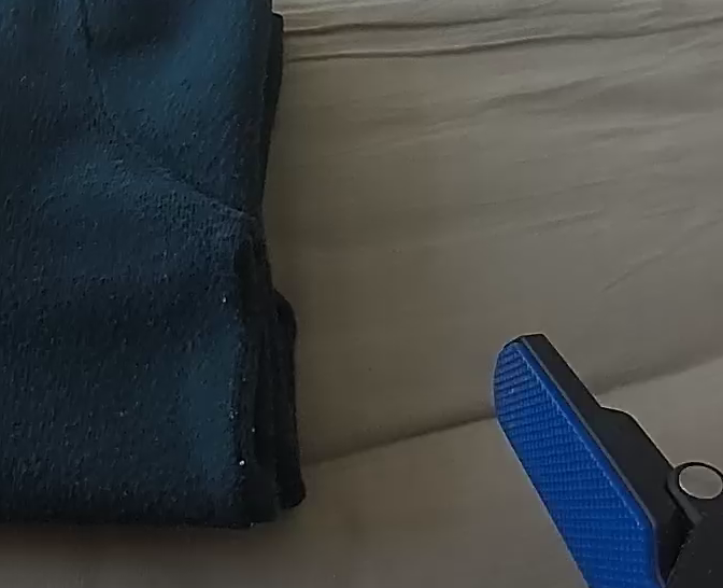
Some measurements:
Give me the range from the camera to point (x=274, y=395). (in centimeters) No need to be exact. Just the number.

19

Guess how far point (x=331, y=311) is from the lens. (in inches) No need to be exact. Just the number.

9

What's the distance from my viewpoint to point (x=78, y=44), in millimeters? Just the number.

227

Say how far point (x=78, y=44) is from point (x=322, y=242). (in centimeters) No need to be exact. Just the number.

12

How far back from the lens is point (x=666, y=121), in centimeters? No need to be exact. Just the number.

27

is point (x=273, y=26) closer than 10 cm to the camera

No.

